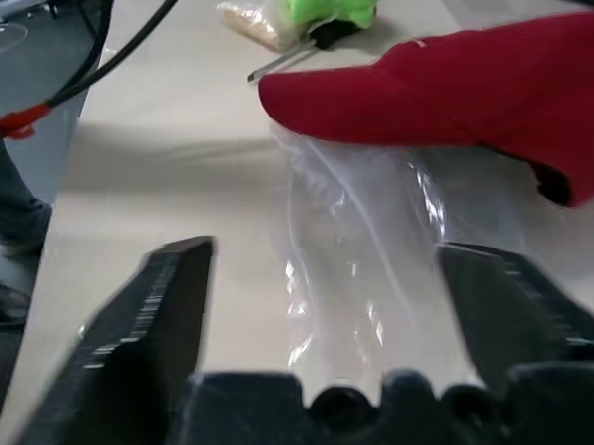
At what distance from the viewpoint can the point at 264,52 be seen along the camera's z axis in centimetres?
37.6

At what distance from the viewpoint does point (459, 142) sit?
221 mm

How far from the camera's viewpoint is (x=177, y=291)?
2.80 inches

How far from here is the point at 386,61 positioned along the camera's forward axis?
0.23 meters

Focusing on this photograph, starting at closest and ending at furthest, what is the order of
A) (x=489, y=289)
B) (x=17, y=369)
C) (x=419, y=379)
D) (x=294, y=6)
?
(x=419, y=379) → (x=489, y=289) → (x=17, y=369) → (x=294, y=6)

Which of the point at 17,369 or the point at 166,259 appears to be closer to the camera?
the point at 166,259

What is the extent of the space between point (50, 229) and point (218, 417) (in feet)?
0.77

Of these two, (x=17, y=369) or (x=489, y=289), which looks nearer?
(x=489, y=289)

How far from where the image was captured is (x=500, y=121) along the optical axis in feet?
0.69

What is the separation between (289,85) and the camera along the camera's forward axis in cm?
23.2

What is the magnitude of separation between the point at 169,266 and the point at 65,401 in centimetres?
2.7

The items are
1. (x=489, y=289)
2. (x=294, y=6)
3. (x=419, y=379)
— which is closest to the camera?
(x=419, y=379)

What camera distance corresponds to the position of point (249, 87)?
0.34 meters

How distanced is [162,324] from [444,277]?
70mm

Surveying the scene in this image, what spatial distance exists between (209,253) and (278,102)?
0.507ft

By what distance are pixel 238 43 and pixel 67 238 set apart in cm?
24.5

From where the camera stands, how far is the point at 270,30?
0.37 m

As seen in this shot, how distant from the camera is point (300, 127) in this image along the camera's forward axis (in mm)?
231

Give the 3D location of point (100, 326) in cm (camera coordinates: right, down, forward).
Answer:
(-3.1, 1.6, 6.3)

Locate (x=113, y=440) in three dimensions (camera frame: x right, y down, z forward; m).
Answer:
(-0.028, 0.034, 0.061)

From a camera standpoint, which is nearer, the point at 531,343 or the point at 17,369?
the point at 531,343

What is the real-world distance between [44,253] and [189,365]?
0.20 m

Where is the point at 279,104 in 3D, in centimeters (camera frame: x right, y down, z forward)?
(-1.0, -6.7, 23.2)
